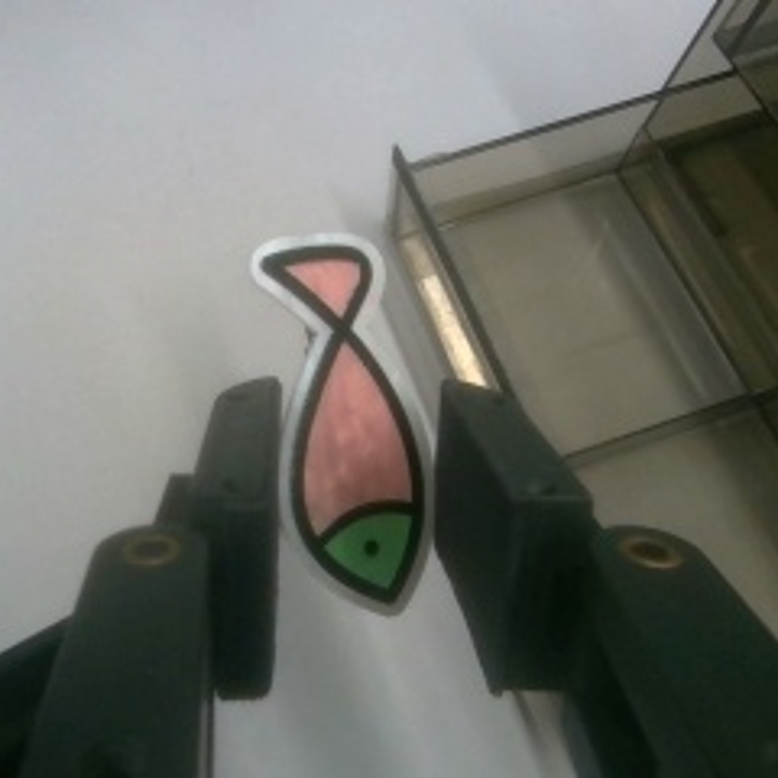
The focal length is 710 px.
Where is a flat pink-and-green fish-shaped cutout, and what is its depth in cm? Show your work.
Position in the image: (345, 426)
Edges: (321, 236), (381, 607)
Apparent size = sqrt((381 - 321)^2 + (607 - 236)^2) = 376 px
True size: about 4.7 cm
Distance from the camera = focal length * true size / apparent size = 710 * 4.7 / 376 = 8.9 cm
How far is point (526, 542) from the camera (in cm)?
7.1
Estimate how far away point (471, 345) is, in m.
0.158
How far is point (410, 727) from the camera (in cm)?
14.6
